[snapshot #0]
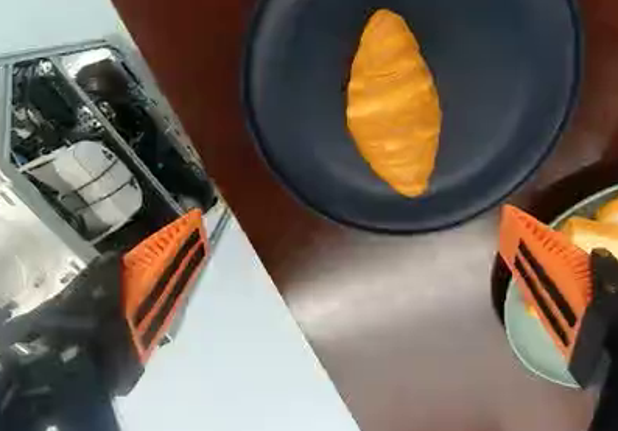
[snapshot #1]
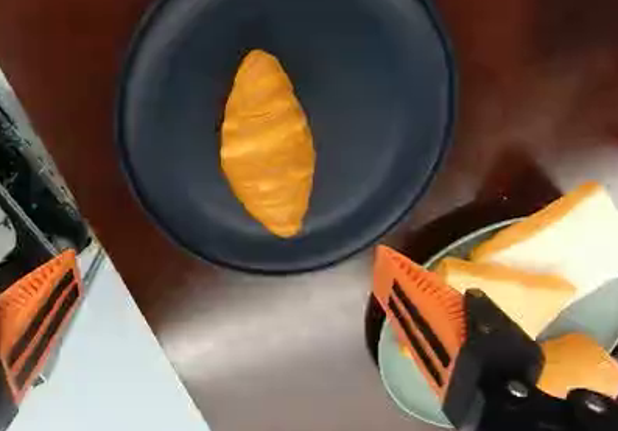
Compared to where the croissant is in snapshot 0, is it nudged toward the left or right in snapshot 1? left
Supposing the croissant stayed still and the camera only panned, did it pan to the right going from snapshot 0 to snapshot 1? yes
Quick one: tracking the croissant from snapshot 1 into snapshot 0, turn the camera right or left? right
